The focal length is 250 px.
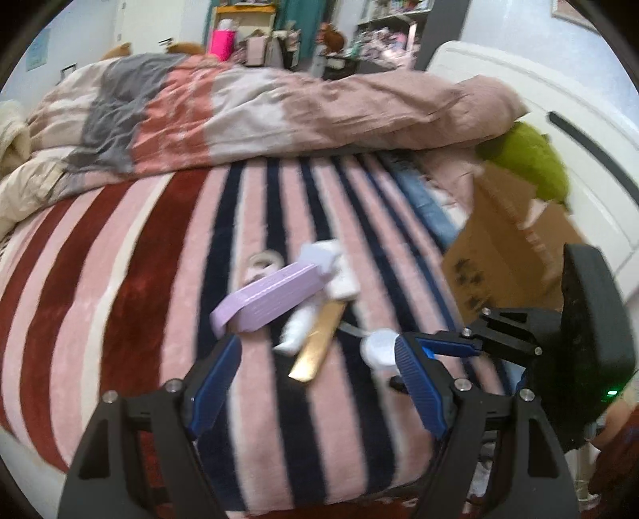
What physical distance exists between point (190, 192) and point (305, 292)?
0.886ft

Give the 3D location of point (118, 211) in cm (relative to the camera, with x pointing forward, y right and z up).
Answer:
(28.5, -31.9, 9.3)

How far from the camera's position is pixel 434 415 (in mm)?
68

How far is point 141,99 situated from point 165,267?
427mm

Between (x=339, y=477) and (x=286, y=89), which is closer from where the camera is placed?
(x=339, y=477)

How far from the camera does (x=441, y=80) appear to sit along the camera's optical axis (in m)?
0.385

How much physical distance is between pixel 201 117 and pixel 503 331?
55.8 centimetres

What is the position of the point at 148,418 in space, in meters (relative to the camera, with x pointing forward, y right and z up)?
(0.056, -0.057, -0.050)

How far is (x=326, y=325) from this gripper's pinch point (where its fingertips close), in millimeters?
101

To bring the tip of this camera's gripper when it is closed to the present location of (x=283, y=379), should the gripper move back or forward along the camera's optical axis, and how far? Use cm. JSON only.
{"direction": "forward", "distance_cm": 7.0}

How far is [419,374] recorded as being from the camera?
0.283 feet

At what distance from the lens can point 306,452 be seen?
161mm

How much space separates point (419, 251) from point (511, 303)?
0.179m

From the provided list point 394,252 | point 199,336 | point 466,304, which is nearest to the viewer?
point 199,336

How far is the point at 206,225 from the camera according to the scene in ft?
0.999

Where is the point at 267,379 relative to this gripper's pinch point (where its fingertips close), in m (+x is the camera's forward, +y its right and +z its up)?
(0.067, -0.045, -0.062)

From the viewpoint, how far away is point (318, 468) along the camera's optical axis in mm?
152

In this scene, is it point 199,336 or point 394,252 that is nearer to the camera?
point 199,336

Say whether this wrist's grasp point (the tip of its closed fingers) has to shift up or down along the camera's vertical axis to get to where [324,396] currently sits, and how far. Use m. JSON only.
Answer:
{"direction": "down", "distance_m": 0.078}

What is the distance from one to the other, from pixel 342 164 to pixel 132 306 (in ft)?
1.592

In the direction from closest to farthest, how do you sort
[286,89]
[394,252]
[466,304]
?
1. [466,304]
2. [394,252]
3. [286,89]

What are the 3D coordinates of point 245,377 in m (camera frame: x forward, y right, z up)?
(0.194, -0.064, -0.094)

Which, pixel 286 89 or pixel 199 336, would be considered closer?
pixel 199 336

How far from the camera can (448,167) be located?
52.6 cm

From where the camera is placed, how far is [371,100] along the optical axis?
43.4cm

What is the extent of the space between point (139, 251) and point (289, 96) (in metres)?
0.408

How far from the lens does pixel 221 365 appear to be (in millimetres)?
92
